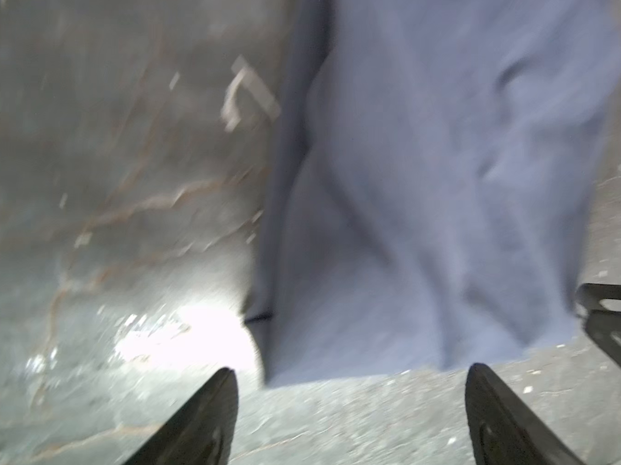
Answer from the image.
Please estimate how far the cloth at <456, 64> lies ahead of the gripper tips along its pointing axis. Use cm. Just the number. 9.6
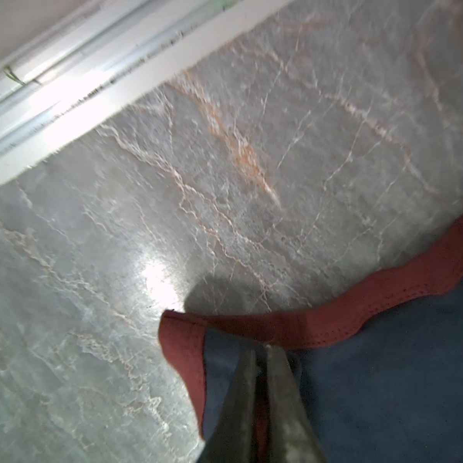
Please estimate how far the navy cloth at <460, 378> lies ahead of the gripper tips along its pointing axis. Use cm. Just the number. 1.0
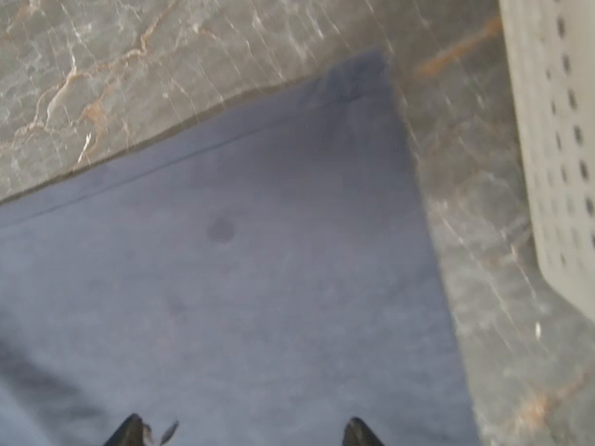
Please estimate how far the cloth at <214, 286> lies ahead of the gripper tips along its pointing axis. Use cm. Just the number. 9.7
